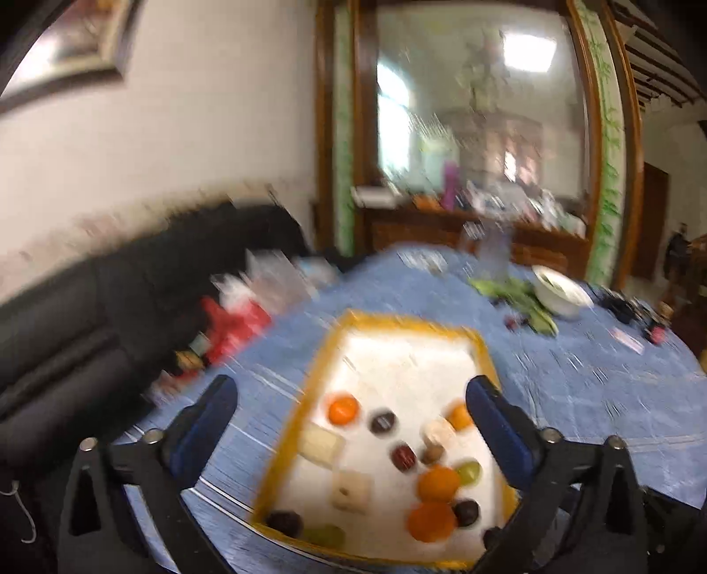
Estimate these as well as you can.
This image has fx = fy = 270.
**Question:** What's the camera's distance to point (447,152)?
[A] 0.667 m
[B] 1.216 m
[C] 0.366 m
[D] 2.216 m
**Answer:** [B] 1.216 m

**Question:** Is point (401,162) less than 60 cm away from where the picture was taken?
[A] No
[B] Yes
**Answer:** [A] No

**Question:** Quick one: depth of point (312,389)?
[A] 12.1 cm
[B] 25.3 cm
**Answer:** [B] 25.3 cm

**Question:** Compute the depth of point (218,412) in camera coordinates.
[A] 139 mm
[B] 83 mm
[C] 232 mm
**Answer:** [B] 83 mm

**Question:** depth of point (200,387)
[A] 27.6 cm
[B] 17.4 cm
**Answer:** [A] 27.6 cm

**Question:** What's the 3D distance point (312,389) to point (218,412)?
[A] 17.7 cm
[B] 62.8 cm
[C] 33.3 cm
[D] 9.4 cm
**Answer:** [A] 17.7 cm

